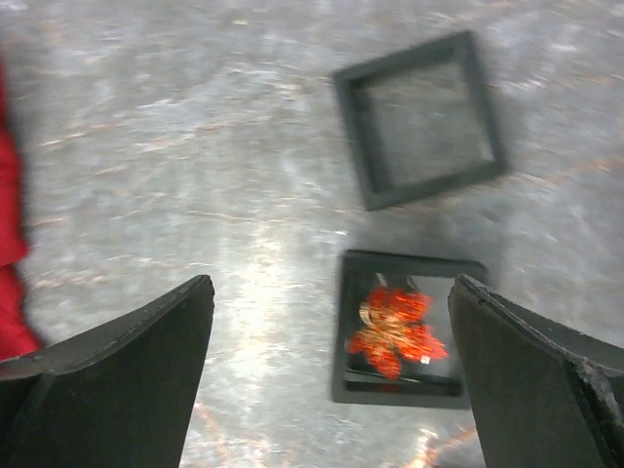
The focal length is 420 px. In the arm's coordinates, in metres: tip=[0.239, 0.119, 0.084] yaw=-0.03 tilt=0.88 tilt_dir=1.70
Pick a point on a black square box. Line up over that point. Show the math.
Black square box: at (396, 278)
Going straight down, the gripper lands at: (353, 268)
Error right in the image ≈ 0.020 m
Error up in the image ≈ -0.004 m
Image right, in the arm's axes = (cos(yaw), sin(yaw)) = (cos(-0.03), sin(-0.03)) = (1.000, -0.030)
Image up, in the arm's axes = (-sin(yaw), cos(yaw)) = (0.030, 1.000)
Move = error right × image right + error up × image up = 0.020 × (1.000, -0.030) + (-0.004) × (0.030, 1.000) = (0.020, -0.005) m
Goal = tip + move = (0.239, 0.119) + (0.020, -0.005) = (0.259, 0.114) m
Distance to move = √(0.020² + (-0.005)²) = 0.021 m
Already lined up (within 0.02 m)? 0.021 ≥ 0.02, so no
